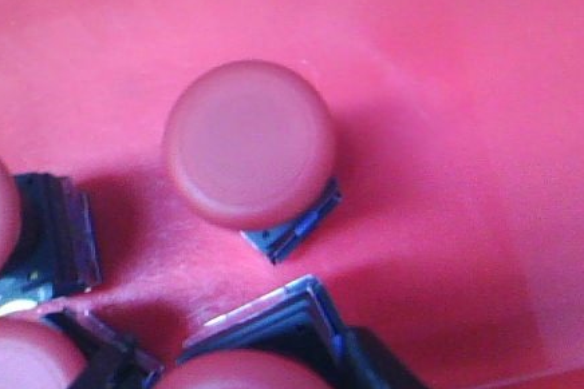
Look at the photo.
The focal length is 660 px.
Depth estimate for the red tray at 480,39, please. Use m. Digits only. 0.218
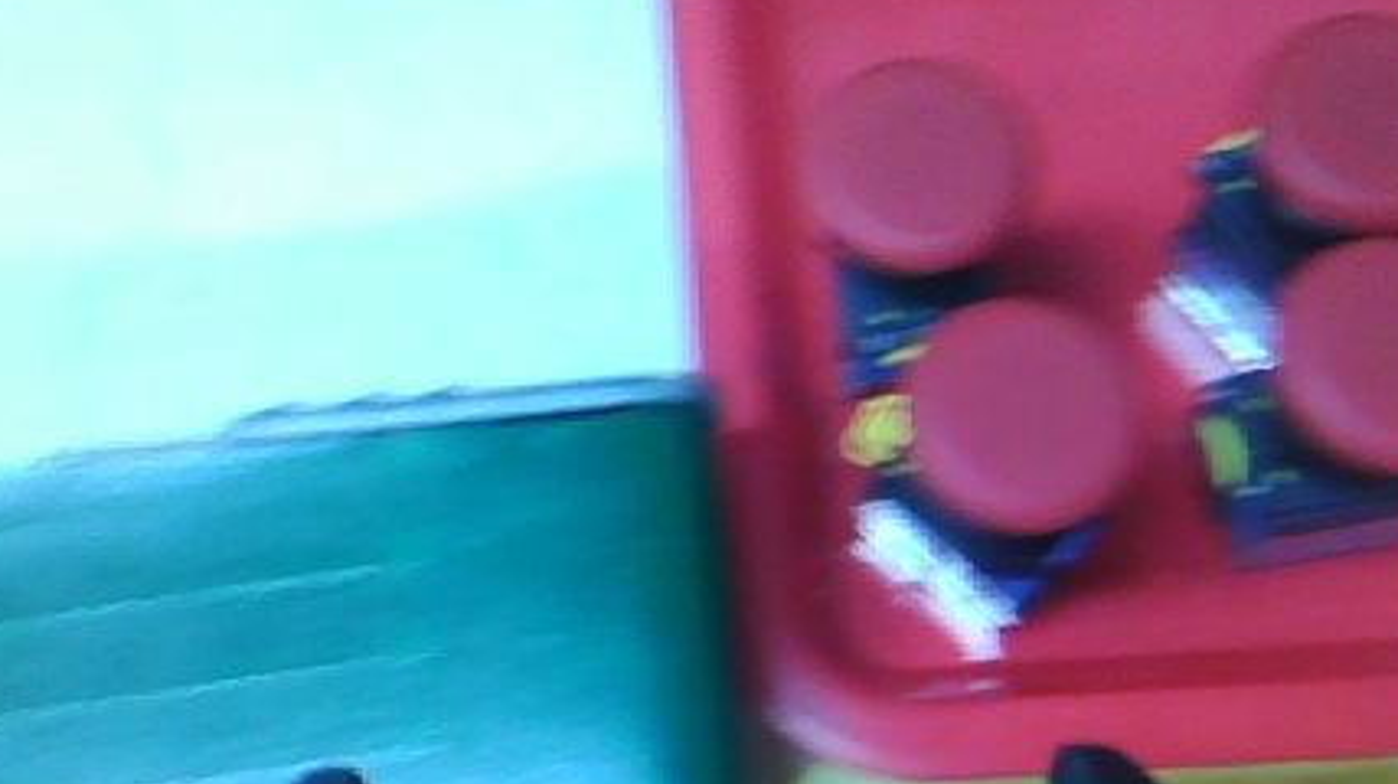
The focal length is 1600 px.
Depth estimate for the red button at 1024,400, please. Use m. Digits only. 0.246
